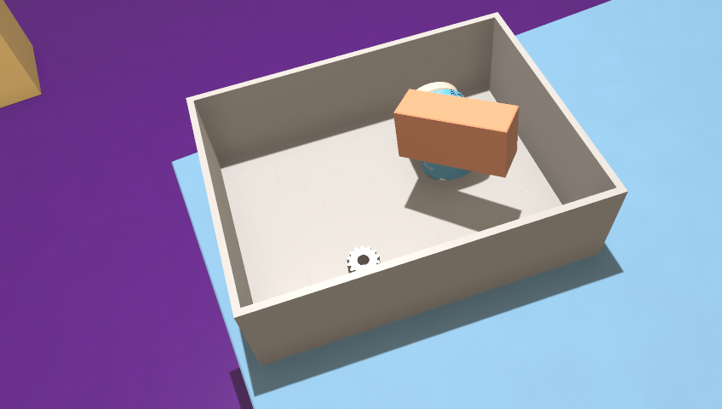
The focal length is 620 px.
**Question:** What's the straight distance from the gear at [361, 258] over to the surface at [401, 221]?
**Answer:** roughly 7.3 centimetres

**Question:** What's the straight distance from the surface at [639, 45] over to the block at [457, 131]?
**Answer:** roughly 43.0 centimetres

**Question:** What's the straight distance from the surface at [523, 145] over to the surface at [78, 216]?
**Answer:** roughly 121.3 centimetres

**Question:** What's the straight distance from the surface at [66, 9] over to the surface at [353, 55]?
**Answer:** roughly 171.7 centimetres

**Question:** Taking the block at [457, 131] as the reference, how far behind it is the surface at [353, 55] in depth?
**Answer:** About 11.7 centimetres further away.

**Question:** The gear at [361, 258] is less than 40 centimetres from camera, true? (Y/N)
**Answer:** N

**Question:** Which has the larger distance to the camera, the surface at [66, 9] or the surface at [710, 27]?
**Answer:** Looks like the surface at [66, 9].

